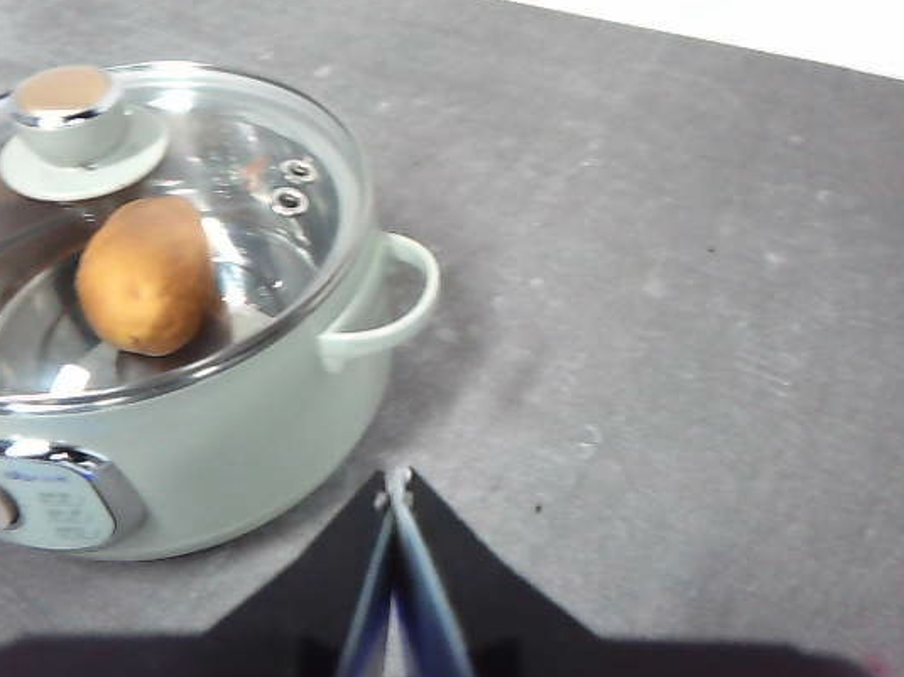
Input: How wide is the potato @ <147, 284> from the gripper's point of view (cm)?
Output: 6.5
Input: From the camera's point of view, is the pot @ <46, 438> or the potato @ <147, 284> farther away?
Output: potato
